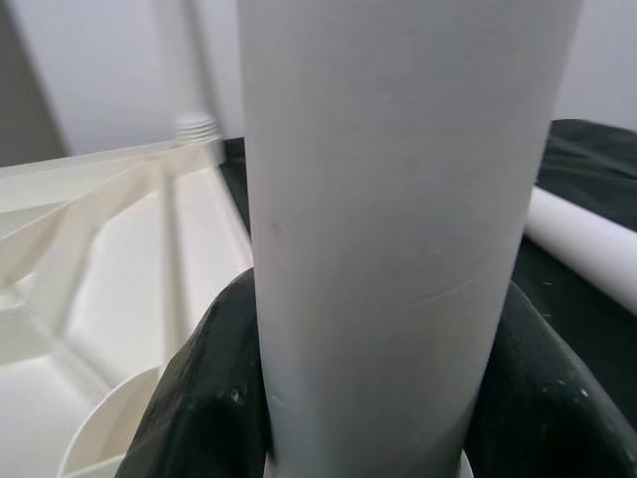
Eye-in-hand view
1. How much farther from the camera is point column 175, row 47 than point column 474, row 396?
About 421 millimeters
2. Estimate how far from the lens point column 54, row 290 is.
About 248 millimeters
3. How far away does point column 474, row 359 sit from the point where this was shot?
About 57 millimeters
4. Tell me if point column 111, row 182 is farther away than point column 211, row 324.
Yes
5. Find the distance between point column 221, row 116 and the camera.
About 518 millimeters
6. Distance of point column 54, row 290 relative to point column 474, row 396?
About 265 millimeters
